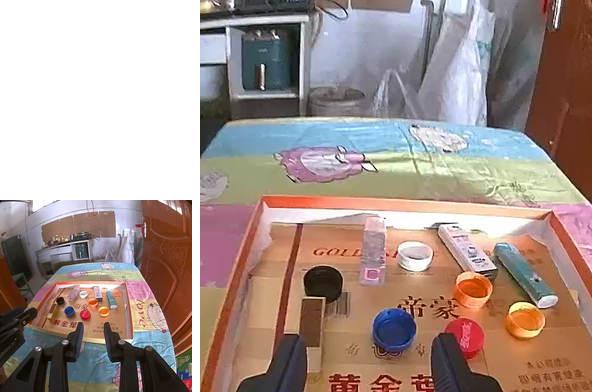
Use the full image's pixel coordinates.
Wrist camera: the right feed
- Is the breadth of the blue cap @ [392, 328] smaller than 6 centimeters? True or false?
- true
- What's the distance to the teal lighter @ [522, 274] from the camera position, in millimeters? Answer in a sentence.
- The distance from the camera to the teal lighter @ [522, 274] is 316 millimeters.
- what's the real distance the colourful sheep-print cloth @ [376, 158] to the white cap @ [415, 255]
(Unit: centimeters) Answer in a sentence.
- The segment joining the colourful sheep-print cloth @ [376, 158] and the white cap @ [415, 255] has a length of 21.6 centimeters.
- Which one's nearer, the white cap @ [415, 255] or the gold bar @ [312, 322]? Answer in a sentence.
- In the depth comparison of the white cap @ [415, 255] and the gold bar @ [312, 322], the closer one is the gold bar.
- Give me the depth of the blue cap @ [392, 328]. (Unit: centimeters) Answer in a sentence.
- Along the camera's viewing axis, the blue cap @ [392, 328] is 26.4 centimeters out.
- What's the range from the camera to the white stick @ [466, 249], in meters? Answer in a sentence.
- The camera sees the white stick @ [466, 249] at a depth of 0.339 meters.
